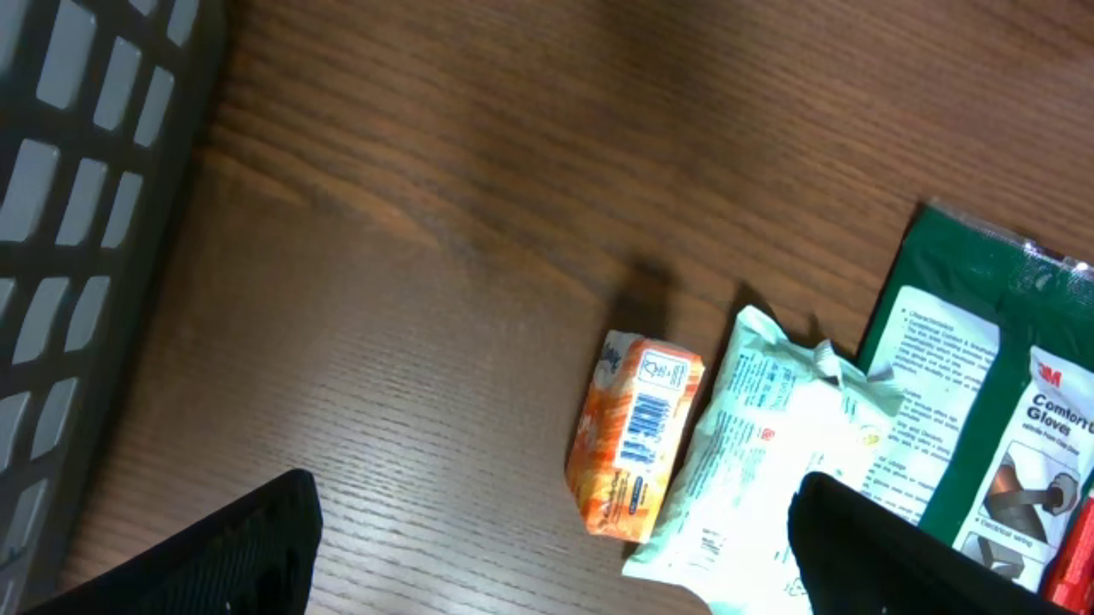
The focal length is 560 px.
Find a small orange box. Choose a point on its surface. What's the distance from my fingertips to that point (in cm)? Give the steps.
Where the fingertips would meet: pixel (546, 503), depth ≈ 9.5 cm
Small orange box: pixel (646, 374), depth ≈ 20.3 cm
Ahead = object depth − fingertip depth = 20.3 − 9.5 = 10.8 cm
Right of the fingertips ≈ 3.6 cm
Down from the fingertips ≈ -0.9 cm
Total distance = √(ahead² + right² + down²) = √(10.8² + 3.6² + (-0.9)²) = 11.4 cm
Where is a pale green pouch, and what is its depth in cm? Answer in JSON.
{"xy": [795, 421], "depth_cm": 23.4}
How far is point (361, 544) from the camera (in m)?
0.247
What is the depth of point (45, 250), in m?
0.152
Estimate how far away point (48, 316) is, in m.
0.163
